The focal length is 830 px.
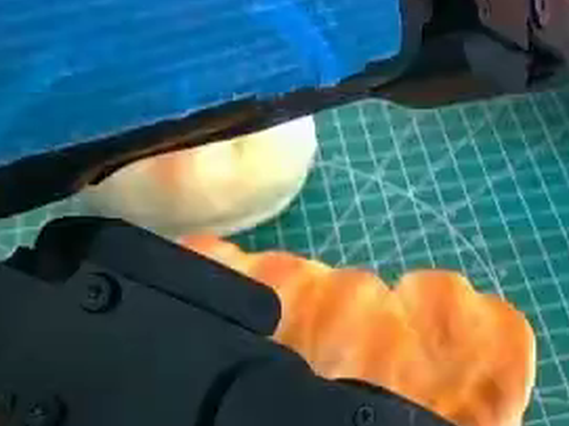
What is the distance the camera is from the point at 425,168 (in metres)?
0.303

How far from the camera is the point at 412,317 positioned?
0.686ft

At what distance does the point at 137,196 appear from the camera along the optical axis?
26.5 centimetres

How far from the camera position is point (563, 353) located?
9.75 inches

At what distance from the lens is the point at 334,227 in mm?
289

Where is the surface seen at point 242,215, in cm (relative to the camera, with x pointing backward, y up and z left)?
(-27.4, -0.1, 1.3)

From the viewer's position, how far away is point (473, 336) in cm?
20.2

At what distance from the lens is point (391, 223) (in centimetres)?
28.8

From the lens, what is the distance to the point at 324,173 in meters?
0.305

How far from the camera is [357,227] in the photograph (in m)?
0.288
